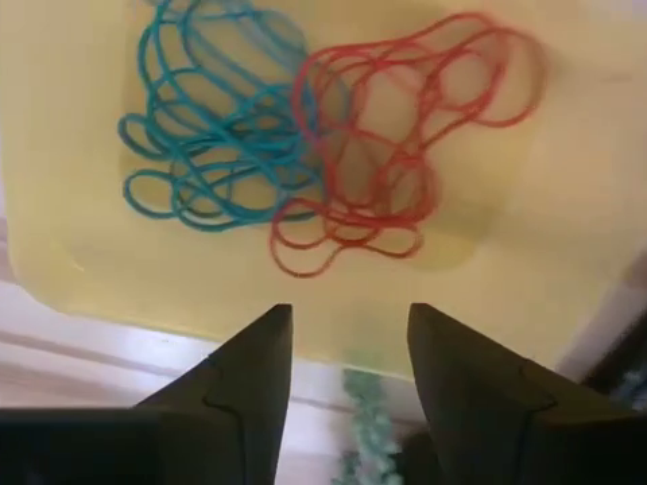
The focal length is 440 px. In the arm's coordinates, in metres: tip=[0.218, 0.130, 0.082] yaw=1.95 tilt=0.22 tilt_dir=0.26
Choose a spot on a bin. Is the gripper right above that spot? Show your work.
Bin: at (81, 256)
Going straight down, the gripper lands at: (341, 169)
Error right in the picture: about -0.126 m
Error up in the picture: about -0.046 m
Picture right, in the arm's axes = (cos(yaw), sin(yaw)) = (cos(1.95), sin(1.95)) = (-0.370, 0.929)
Picture up, in the arm's axes = (-sin(yaw), cos(yaw)) = (-0.929, -0.370)
Move = error right * picture right + error up * picture up = -0.126 * (-0.370, 0.929) + (-0.046) * (-0.929, -0.370) = (0.089, -0.100) m
Target = tip + move = (0.218, 0.130) + (0.089, -0.100) = (0.307, 0.030) m
Length of the move = sqrt(0.089^2 + (-0.100)^2) = 0.134 m
Lined up (within 0.02 m)? 0.134 >= 0.02, so no
